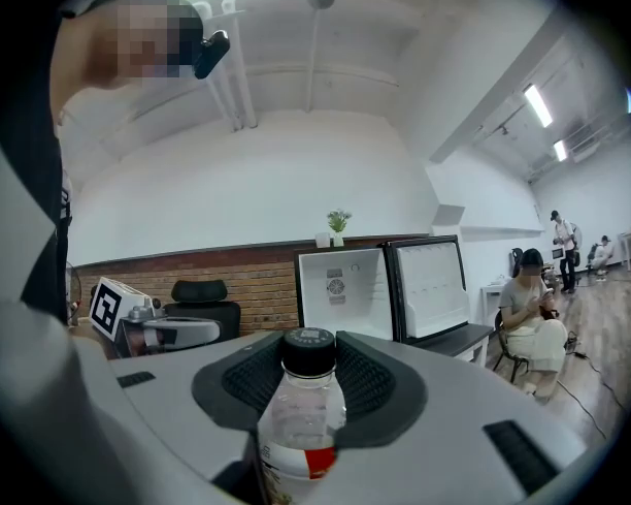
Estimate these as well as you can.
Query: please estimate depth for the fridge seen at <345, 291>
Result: approximately 843mm
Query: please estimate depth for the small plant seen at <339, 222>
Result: approximately 905mm
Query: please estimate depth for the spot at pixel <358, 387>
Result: approximately 65mm
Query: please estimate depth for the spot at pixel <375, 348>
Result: approximately 74mm
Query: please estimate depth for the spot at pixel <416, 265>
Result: approximately 619mm
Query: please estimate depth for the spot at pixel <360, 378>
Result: approximately 66mm
